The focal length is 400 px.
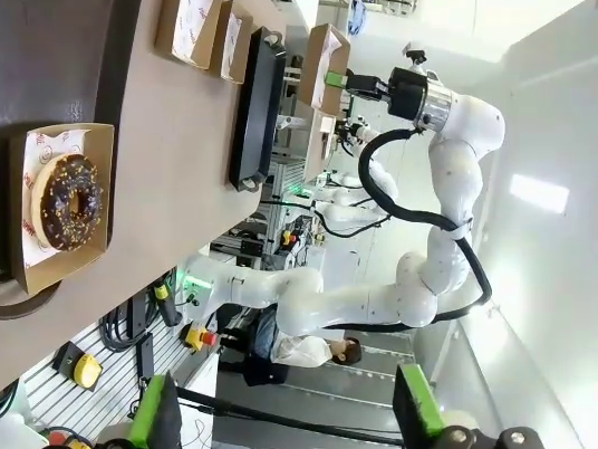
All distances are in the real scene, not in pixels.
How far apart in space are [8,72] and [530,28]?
508.4 cm

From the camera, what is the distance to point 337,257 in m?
3.660

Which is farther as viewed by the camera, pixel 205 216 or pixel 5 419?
pixel 205 216

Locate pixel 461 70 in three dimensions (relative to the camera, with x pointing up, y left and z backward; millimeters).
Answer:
(1844, -1938, -4331)

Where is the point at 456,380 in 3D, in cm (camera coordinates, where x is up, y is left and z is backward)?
(-167.1, -173.3, -394.2)

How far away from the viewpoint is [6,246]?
29.5 cm

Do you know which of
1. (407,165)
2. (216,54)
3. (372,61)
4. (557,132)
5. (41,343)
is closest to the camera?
(41,343)

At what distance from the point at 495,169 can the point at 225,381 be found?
11.737 feet

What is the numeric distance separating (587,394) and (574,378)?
0.194 meters

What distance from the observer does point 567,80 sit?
2631mm

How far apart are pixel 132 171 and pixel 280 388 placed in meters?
3.399

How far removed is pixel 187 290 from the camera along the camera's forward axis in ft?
3.559

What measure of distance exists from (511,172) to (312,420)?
3051 millimetres

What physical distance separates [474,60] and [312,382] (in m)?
3.913

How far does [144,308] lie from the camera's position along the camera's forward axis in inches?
34.41

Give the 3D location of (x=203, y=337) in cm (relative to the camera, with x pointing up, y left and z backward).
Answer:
(-35.3, 29.8, -120.6)

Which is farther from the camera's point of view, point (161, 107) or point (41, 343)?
point (161, 107)

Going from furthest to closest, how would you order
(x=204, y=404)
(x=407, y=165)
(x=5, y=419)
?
(x=407, y=165)
(x=204, y=404)
(x=5, y=419)

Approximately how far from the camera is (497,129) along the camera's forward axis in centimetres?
65.4

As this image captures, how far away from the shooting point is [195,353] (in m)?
1.302

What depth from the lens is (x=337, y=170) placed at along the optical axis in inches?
178.76

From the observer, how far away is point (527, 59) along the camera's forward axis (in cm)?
340.9
